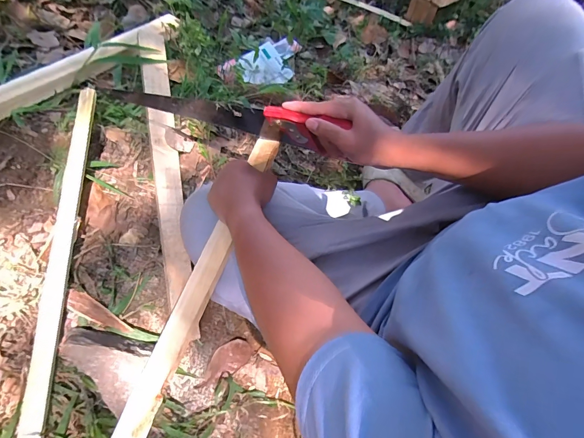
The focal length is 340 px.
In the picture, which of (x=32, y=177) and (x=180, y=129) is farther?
(x=180, y=129)

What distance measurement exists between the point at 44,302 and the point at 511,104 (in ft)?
2.585

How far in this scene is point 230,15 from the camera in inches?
50.24

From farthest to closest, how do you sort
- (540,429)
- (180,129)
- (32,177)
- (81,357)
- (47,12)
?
(47,12) > (180,129) > (32,177) > (81,357) > (540,429)

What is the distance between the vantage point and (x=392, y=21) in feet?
4.617

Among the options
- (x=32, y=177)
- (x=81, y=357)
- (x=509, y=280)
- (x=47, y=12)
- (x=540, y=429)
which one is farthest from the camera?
(x=47, y=12)

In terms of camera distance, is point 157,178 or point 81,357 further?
point 157,178

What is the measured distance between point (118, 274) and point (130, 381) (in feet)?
0.601

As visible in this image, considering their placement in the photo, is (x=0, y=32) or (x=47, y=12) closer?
(x=0, y=32)

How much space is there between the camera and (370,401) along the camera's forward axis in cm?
21.8

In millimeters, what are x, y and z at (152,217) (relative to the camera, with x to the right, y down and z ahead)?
(-282, -4, 686)

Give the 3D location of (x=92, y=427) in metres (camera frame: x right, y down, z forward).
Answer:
(-0.325, 0.339, 0.553)

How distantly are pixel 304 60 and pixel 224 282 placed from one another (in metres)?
0.949

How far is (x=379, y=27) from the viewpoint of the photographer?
135.2 cm

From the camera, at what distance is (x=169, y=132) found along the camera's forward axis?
0.715 meters

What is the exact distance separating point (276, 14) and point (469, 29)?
0.840 meters

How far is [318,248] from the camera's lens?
1.582ft

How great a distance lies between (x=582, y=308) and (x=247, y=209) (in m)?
0.355

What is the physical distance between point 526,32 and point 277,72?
0.745 meters

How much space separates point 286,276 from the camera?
36.1 centimetres

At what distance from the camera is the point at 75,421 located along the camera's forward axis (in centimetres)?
56.4

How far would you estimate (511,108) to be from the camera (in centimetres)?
47.4

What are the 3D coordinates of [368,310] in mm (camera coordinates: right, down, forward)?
(100, 119, 445)
